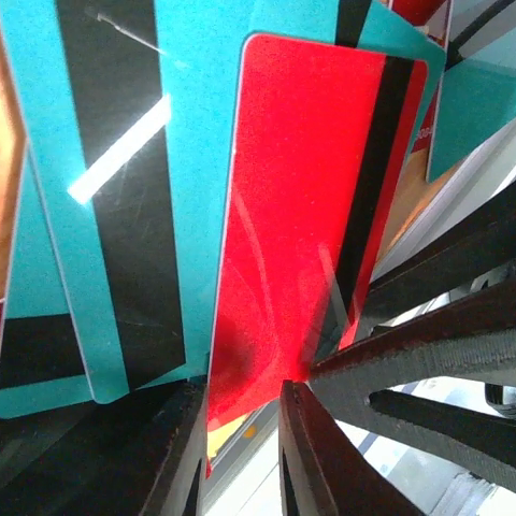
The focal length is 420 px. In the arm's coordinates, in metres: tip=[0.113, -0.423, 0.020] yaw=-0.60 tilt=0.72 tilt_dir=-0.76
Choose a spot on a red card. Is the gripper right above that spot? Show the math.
Red card: at (326, 113)
Where the gripper would land: (229, 390)
Error right in the picture ≈ 0.023 m
Error up in the picture ≈ 0.060 m
Picture right, in the arm's axes = (cos(yaw), sin(yaw)) = (cos(-0.60), sin(-0.60)) = (0.825, -0.565)
Picture up, in the arm's axes = (-sin(yaw), cos(yaw)) = (0.565, 0.825)
Move = error right * picture right + error up * picture up = 0.023 * (0.825, -0.565) + 0.060 * (0.565, 0.825) = (0.053, 0.037) m
Target = tip + move = (0.113, -0.423) + (0.053, 0.037) = (0.166, -0.386) m
Distance to move = sqrt(0.053^2 + 0.037^2) = 0.065 m
Lined up (within 0.02 m)? 0.065 >= 0.02, so no
